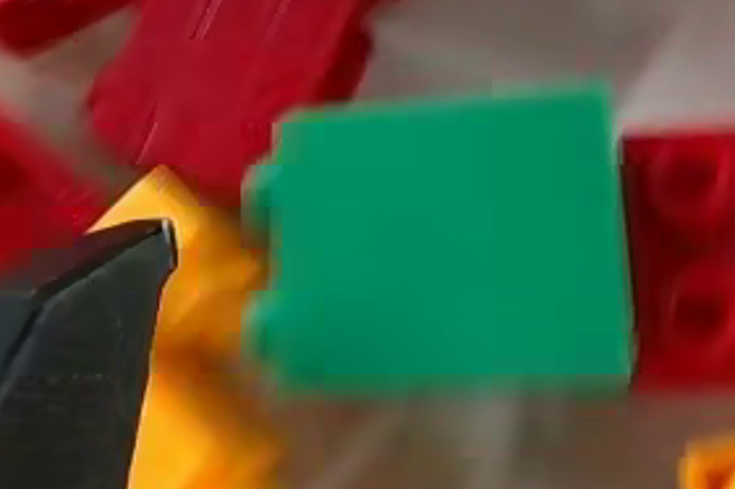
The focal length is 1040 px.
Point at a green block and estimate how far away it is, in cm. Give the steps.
Position in the image: (448, 231)
Endpoints: (269, 242), (622, 238)
Size in the image = sqrt((622 - 269)**2 + (242 - 238)**2) = 353 px
Actual size ~ 3.7 cm
Depth = focal length * actual size / size in the image = 1040 * 3.7 / 353 = 10.9 cm
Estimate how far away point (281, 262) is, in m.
0.108
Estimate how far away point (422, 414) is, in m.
0.127
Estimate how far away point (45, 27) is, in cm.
14.3
